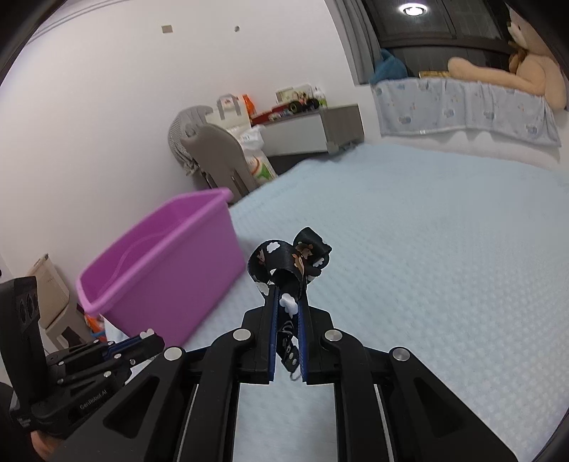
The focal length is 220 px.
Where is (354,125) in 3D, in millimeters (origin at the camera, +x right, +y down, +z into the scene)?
(385, -658, 1072)

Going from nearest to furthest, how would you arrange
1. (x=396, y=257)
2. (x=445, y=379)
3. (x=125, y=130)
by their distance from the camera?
(x=445, y=379), (x=396, y=257), (x=125, y=130)

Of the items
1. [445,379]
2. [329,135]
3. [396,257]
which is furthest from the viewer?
[329,135]

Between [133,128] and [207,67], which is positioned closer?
[133,128]

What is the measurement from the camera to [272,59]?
45.75 inches

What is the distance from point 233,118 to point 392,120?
0.900 meters

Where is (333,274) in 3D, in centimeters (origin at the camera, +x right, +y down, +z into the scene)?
(9.2, 6.3, 41.2)

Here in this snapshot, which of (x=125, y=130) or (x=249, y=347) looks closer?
(x=249, y=347)

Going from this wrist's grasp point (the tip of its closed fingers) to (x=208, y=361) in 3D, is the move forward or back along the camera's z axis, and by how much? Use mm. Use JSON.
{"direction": "back", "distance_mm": 69}

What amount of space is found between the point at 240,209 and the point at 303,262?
0.707 m

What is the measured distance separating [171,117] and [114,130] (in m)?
0.434

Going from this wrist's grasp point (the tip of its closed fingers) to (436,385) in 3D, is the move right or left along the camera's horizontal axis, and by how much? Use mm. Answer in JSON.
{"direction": "right", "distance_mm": 45}

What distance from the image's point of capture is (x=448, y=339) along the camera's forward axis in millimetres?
229

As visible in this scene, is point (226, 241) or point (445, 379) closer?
point (445, 379)

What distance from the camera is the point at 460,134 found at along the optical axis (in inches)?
30.17

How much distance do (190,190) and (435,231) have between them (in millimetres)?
1543

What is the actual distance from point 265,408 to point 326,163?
3.313ft

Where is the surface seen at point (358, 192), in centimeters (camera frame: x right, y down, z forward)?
(23.4, -16.2, 66.7)

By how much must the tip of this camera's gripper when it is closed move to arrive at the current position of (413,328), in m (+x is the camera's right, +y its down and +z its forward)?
(0.188, 0.092, 0.138)

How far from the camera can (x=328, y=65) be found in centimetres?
100.1

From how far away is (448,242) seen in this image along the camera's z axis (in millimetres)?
377

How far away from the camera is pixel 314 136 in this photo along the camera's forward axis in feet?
3.109

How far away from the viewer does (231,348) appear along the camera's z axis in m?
0.068

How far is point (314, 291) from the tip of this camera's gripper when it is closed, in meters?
0.272

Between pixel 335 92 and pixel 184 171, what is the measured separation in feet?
3.826

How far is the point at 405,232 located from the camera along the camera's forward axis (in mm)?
448

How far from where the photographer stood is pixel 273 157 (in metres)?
1.202
